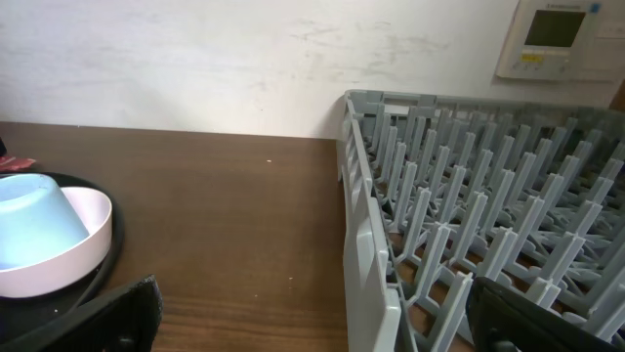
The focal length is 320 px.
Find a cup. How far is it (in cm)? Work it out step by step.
Position in the image: (42, 228)
Opposite edges: (44, 175), (44, 260)
Apparent size = 260 - 175 = 85 px
Physical size: about 7.4 cm
Distance = focal length * physical size / apparent size = 320 * 7.4 / 85 = 27.9 cm
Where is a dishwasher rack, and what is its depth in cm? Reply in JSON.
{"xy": [424, 151], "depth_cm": 49.3}
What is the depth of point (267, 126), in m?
0.612
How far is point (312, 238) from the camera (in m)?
0.371
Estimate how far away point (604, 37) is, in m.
0.515
